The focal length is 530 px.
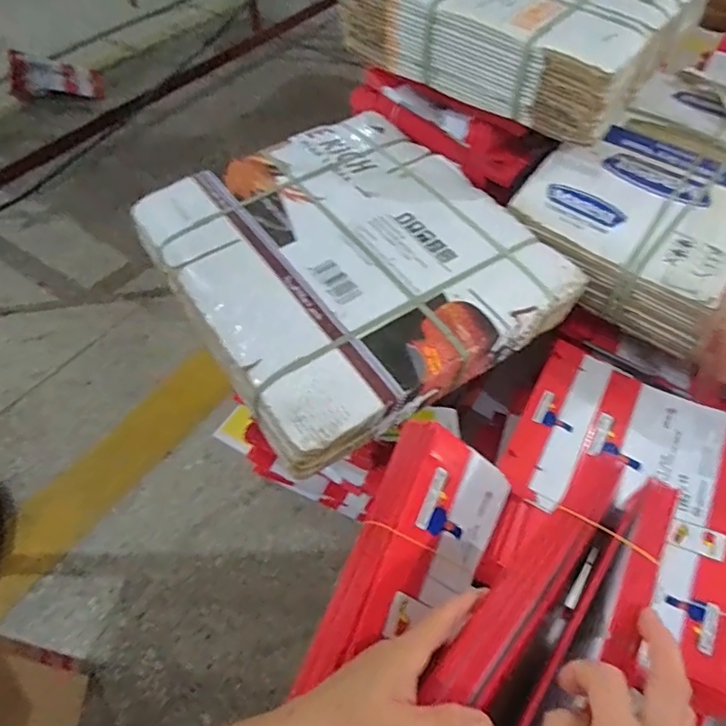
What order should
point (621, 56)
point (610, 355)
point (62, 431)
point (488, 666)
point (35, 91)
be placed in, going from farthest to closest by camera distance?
point (35, 91), point (62, 431), point (610, 355), point (621, 56), point (488, 666)

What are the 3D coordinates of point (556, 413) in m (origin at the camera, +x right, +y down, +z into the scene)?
(0.261, 0.068, 0.693)

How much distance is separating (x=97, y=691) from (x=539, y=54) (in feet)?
3.844

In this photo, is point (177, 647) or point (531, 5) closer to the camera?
point (531, 5)

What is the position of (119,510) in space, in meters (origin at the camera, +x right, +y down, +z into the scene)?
(-0.471, 0.288, 1.093)

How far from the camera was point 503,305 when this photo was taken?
64.9 cm

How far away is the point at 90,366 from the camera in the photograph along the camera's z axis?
51.41 inches

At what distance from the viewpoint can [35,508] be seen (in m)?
1.164

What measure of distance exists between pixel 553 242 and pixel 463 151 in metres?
0.243

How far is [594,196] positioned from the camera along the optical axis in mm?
746

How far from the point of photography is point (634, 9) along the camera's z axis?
0.767m

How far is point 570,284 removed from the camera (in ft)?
2.212

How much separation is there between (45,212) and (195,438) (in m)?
0.918

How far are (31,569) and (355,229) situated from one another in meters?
0.910

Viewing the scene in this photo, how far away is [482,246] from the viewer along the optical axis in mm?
701

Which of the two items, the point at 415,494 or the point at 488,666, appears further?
the point at 415,494

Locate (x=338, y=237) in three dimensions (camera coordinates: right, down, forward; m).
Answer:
(-0.030, -0.171, 0.728)

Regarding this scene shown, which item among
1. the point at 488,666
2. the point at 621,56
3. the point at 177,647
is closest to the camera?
the point at 488,666

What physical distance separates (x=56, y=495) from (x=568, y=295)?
43.45 inches

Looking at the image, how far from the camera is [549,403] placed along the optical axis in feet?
2.296

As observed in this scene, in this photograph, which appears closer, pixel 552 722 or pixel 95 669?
pixel 552 722

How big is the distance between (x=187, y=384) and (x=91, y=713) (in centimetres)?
65.2

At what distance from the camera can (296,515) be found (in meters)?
1.075
